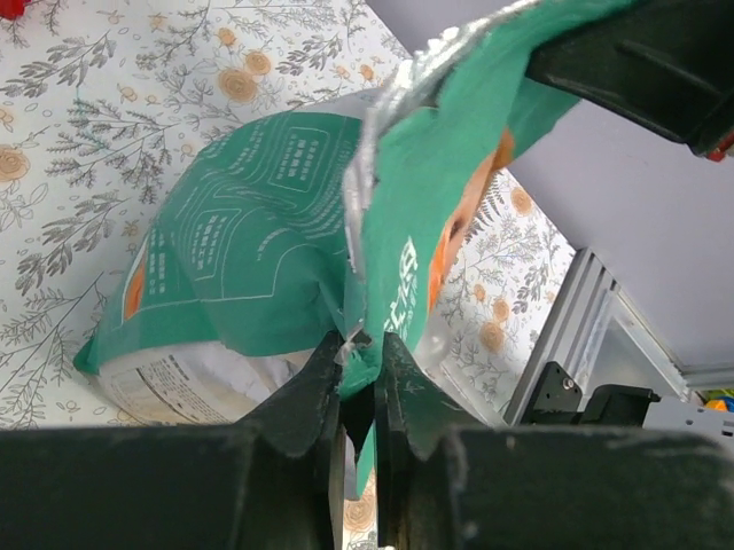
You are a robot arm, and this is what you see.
Question: Report the depth value at the surface at (312, 383).
(a) 0.099 meters
(b) 0.148 meters
(c) 0.220 meters
Answer: (a) 0.099 meters

Question: Give the depth of the surface at (395, 291) relative to the camera.
(a) 0.075 meters
(b) 0.155 meters
(c) 0.318 meters
Answer: (b) 0.155 meters

Question: How much distance separates the camera from the surface at (473, 224)?
(a) 1.329 meters
(b) 0.636 meters
Answer: (b) 0.636 meters

Question: For the surface at (297, 48) and the surface at (64, 238), whose distance to the camera is larger?
(a) the surface at (297, 48)
(b) the surface at (64, 238)
Answer: (a) the surface at (297, 48)

Question: What's the spatial distance between the surface at (473, 224) and the surface at (312, 383)?
(a) 0.564 meters
(b) 0.138 meters
(c) 0.279 meters
Answer: (a) 0.564 meters

Question: Give the depth of the surface at (267, 421) relative to the camera.
(a) 0.079 meters
(b) 0.114 meters
(c) 0.164 meters
(d) 0.235 meters
Answer: (a) 0.079 meters

